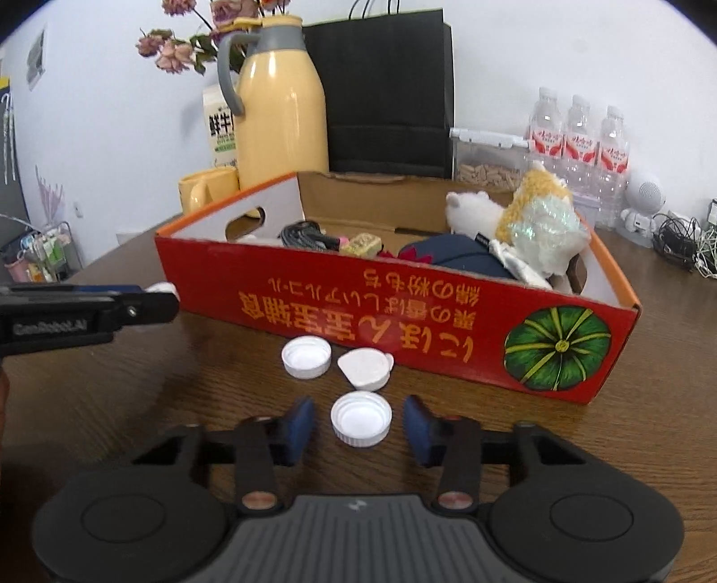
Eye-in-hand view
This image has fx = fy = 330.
Before the grasp: does the white bottle cap located at <362, 415> fit within a 7 centimetres grip aperture? Reply YES or NO.
YES.
I need to know which is nearer the camera, the box located at <504, 332> or the black paper bag located at <384, 69>.
The box.
How far is the plush toy located at <538, 183> away from the box located at <504, 332>? No need to be exact. Say it as you would aloud.
Eighteen centimetres.
Quick one: depth of the plush toy located at <538, 183>? No need to be exact. Say it as you would aloud.
Twenty-five centimetres.
How far into the scene is the white bottle cap located at <362, 415>, counting from the camera? No need to be exact. Say it as you would aloud.
Sixteen centimetres.
